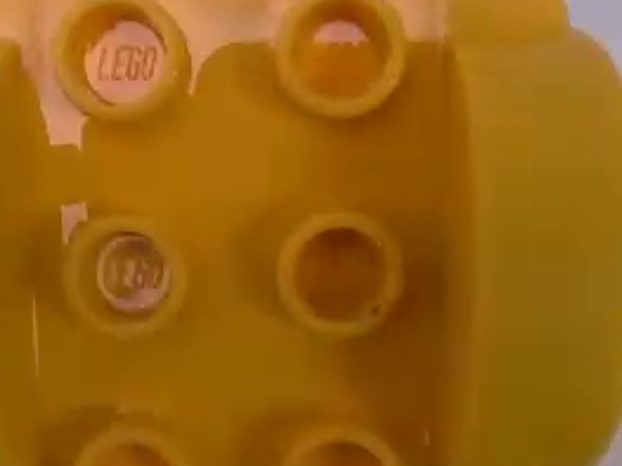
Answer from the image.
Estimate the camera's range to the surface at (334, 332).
About 7.3 cm.
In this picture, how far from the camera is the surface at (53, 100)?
About 7.7 cm.
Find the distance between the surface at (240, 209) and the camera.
About 7.6 cm.
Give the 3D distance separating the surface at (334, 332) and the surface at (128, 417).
About 1.9 cm.
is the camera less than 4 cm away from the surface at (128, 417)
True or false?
False.
